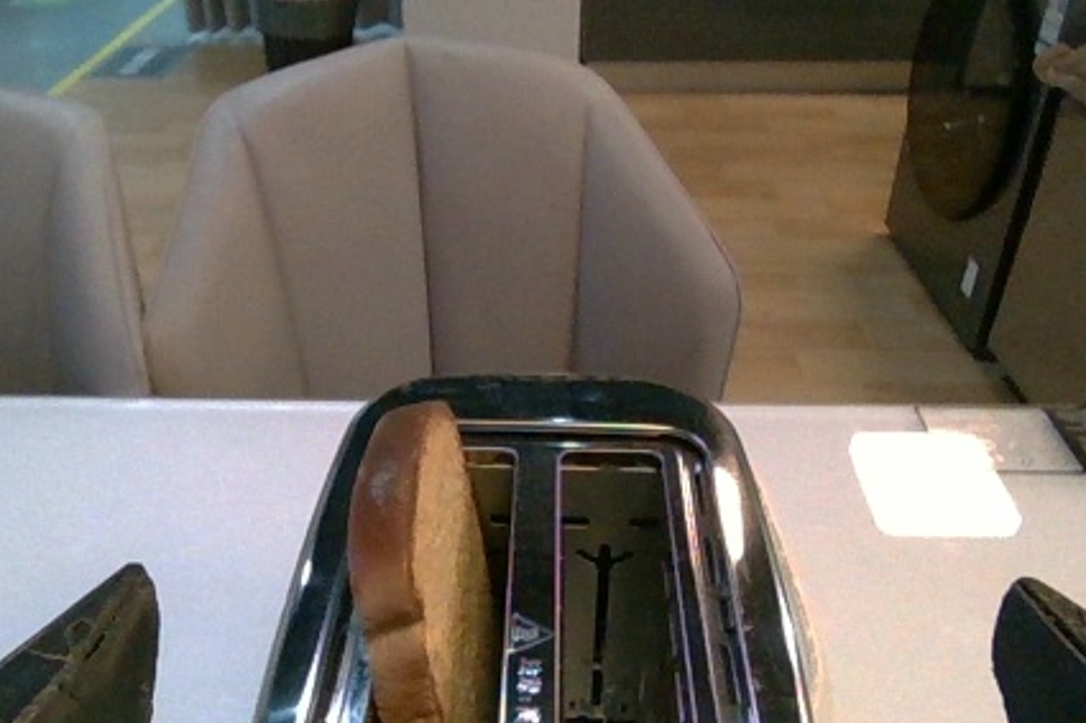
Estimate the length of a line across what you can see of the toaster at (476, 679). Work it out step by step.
True size ≈ 15.1 cm
Opposite edges: (264, 679), (803, 679)
Size in the image = 803 − 264 = 539 px
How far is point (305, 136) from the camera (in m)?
0.853
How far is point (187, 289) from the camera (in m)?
0.797
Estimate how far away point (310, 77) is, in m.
0.856
